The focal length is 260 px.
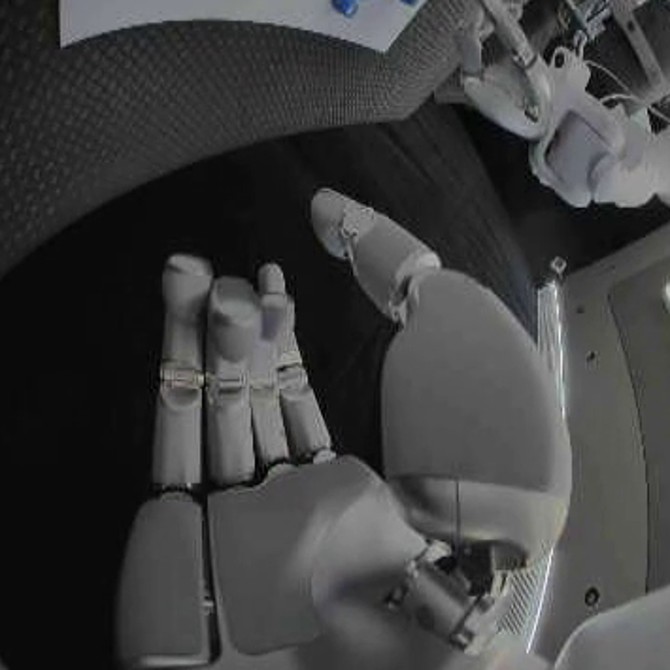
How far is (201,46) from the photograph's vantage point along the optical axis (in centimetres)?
13.5

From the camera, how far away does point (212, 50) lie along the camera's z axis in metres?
0.146

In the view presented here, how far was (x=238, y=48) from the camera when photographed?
6.36 inches

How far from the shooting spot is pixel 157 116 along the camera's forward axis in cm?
16.0
